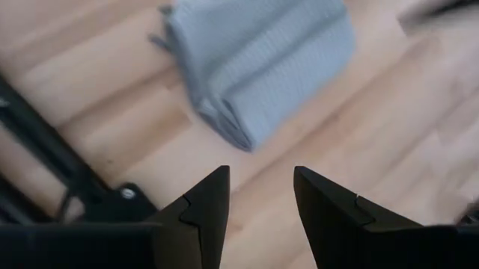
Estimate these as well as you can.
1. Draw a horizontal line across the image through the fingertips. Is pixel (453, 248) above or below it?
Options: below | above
below
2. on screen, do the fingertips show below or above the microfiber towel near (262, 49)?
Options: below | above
below
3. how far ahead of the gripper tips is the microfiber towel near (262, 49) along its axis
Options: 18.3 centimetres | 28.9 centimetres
18.3 centimetres
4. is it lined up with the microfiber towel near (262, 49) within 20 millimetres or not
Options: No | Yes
No
